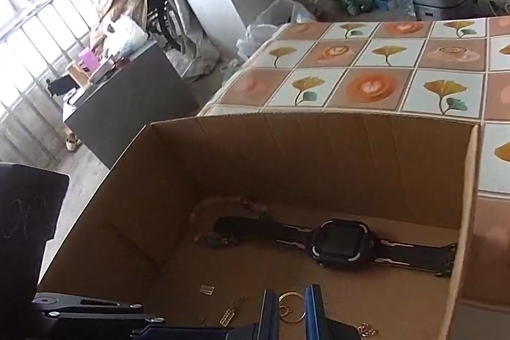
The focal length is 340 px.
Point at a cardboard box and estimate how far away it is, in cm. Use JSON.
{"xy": [397, 173], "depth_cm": 23.0}
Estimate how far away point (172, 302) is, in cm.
31.5
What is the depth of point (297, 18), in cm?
143.7
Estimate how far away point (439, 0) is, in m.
1.104
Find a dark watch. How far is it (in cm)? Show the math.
Pixel: (341, 243)
Opposite edges: (331, 267), (337, 219)
Span in pixels = √((337 - 331)² + (267 - 219)²) = 48 px
True span ≈ 4.1 cm
Distance = focal length · true span / span in pixels = 340 · 4.1 / 48 = 29.0 cm
